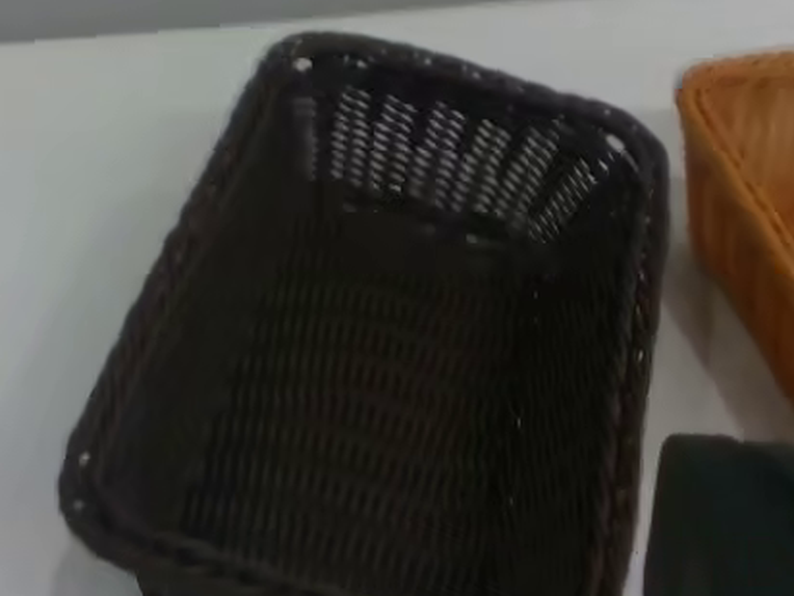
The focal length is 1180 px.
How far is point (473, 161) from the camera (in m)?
0.614
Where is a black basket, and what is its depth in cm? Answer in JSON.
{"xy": [378, 359], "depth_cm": 57.9}
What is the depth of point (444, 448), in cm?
54.9
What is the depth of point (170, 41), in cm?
75.2
